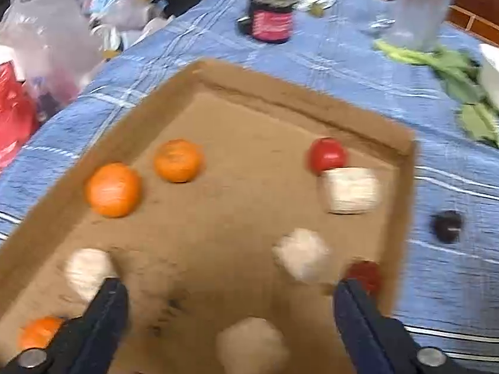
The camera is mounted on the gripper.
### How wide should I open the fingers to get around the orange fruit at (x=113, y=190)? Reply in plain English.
It's about 35 millimetres across.

